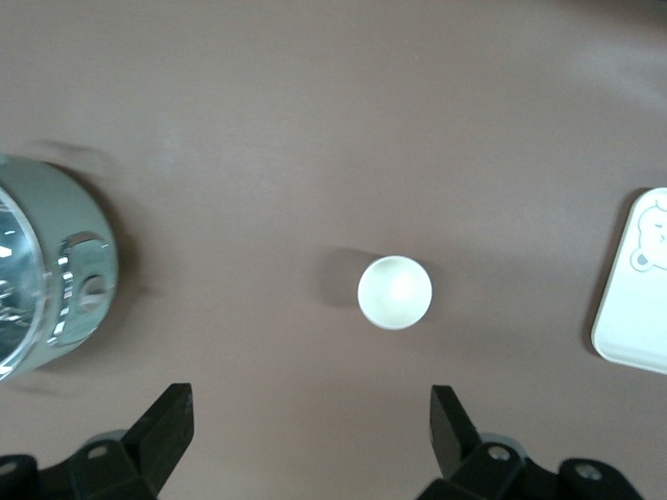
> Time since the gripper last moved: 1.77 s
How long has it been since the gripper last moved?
1.77 s
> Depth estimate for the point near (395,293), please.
about 433 mm
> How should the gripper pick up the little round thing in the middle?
Close the jaws gently around its sides, since it might roll or tip if bumped.
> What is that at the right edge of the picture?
A white rounded item with a bear drawing
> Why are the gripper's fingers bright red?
They aren't red; the gripper's fingers are black.
